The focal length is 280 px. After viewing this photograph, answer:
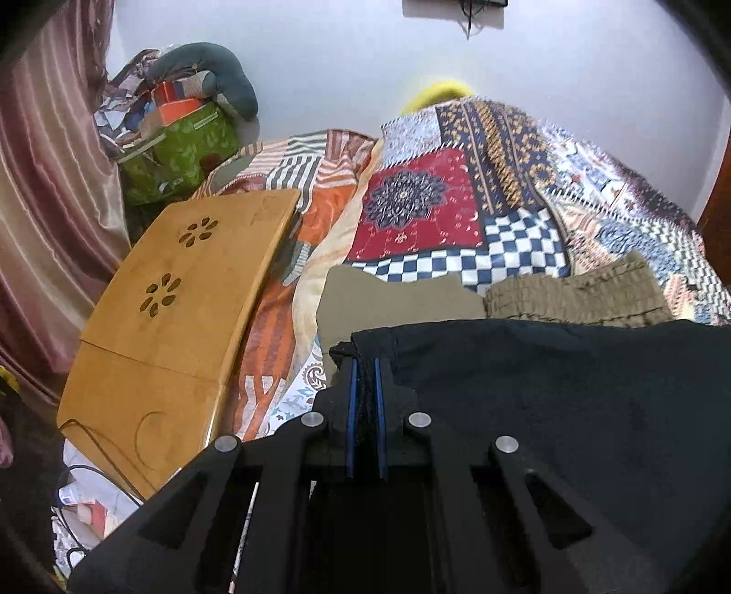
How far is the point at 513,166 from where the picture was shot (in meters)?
0.318

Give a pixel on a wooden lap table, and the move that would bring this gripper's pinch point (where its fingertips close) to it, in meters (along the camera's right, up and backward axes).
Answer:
[183,302], offset (-0.238, 0.025, -0.179)

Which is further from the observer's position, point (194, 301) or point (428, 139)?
point (428, 139)

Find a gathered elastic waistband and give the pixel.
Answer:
(576, 297)

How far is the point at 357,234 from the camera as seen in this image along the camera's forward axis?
13.88 inches

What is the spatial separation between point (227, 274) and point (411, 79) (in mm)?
1134

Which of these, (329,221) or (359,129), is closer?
(329,221)

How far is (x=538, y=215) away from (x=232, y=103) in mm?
1290

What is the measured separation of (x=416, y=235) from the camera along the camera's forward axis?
0.300m

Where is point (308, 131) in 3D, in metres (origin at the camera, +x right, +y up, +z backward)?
(-0.276, 0.785, -1.163)

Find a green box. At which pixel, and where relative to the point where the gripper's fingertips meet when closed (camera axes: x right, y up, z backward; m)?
[178,151], offset (-0.728, 0.593, -0.674)

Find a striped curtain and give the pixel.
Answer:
[50, 206]

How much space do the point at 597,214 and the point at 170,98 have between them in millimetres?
1405

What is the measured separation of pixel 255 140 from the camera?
1195mm

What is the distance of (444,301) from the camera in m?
0.218

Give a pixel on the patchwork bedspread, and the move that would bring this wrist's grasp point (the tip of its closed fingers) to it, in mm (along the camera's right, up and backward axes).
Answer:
(421, 201), offset (68, 149, -196)

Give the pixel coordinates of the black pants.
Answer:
[548, 411]

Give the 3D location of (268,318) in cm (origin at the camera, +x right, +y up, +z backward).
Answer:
(-12.4, -3.0, -34.2)

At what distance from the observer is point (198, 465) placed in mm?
54

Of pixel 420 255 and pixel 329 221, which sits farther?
pixel 329 221

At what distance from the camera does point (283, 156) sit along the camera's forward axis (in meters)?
0.614

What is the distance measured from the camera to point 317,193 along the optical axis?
1.801ft

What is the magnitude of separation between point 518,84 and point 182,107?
1428 millimetres
